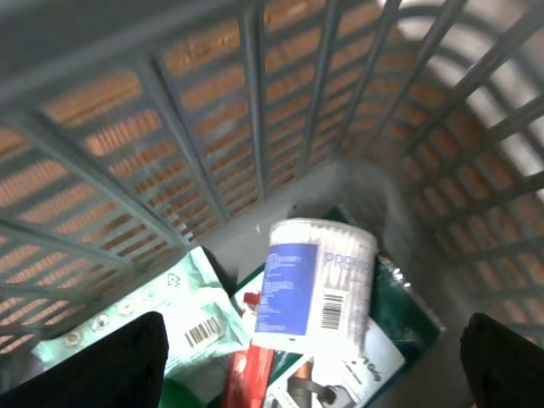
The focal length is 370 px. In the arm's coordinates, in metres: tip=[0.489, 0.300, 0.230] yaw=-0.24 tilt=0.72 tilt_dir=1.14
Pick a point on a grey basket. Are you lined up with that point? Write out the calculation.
Grey basket: at (167, 122)
Spot straight below the gripper: (271, 312)
Gap right in the image: about -0.050 m
Gap up in the image: about 0.072 m
Image right, in the arm's axes = (cos(yaw), sin(yaw)) = (cos(-0.24), sin(-0.24)) = (0.971, -0.238)
Image up, in the arm's axes = (-sin(yaw), cos(yaw)) = (0.238, 0.971)
Move = gap right * image right + gap up * image up = -0.050 * (0.971, -0.238) + 0.072 * (0.238, 0.971) = (-0.031, 0.082) m
Goal = tip + move = (0.489, 0.300) + (-0.031, 0.082) = (0.458, 0.382) m
Length of the move = sqrt((-0.031)^2 + 0.082^2) = 0.088 m
Lined up (within 0.02 m)? 0.088 >= 0.02, so no
